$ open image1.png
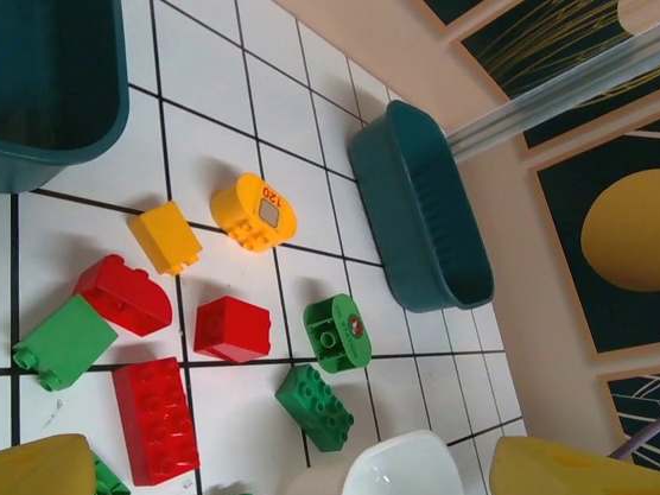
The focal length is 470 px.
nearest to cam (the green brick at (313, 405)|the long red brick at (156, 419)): The long red brick
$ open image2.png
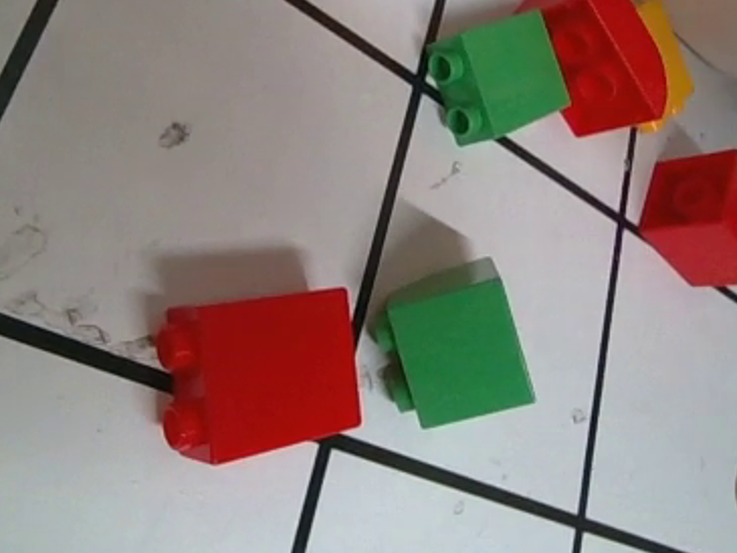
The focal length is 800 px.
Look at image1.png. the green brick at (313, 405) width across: 3 cm
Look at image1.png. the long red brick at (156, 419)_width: 4 cm
